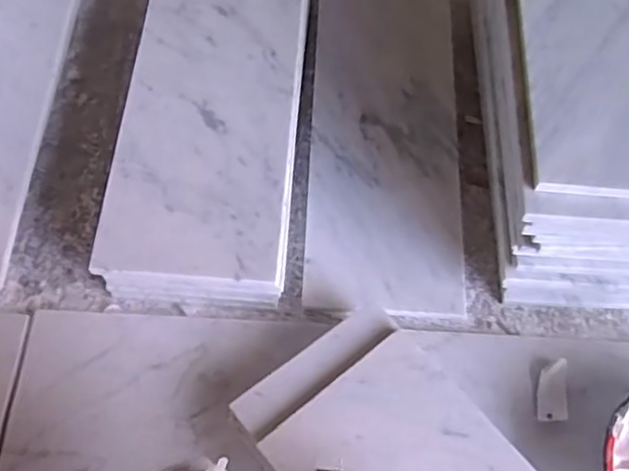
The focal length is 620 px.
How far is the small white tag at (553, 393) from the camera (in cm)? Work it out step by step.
Edge pixels: (552, 361), (552, 421)
Physical span ~ 5.3 cm
Apparent span = 421 - 361 = 60 px
Depth = focal length * physical span / apparent span = 620 * 5.3 / 60 = 54.8 cm
